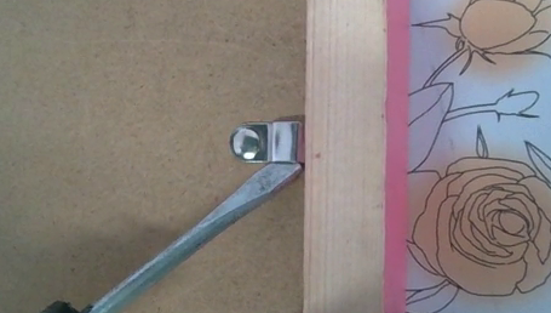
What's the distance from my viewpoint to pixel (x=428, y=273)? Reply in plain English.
Seen from the camera, pixel (x=428, y=273) lies at a depth of 98 mm.
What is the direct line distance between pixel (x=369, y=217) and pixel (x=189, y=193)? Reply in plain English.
The segment joining pixel (x=369, y=217) and pixel (x=189, y=193) has a length of 45 mm.
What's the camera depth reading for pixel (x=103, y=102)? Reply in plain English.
By my estimate, pixel (x=103, y=102) is 123 mm from the camera.
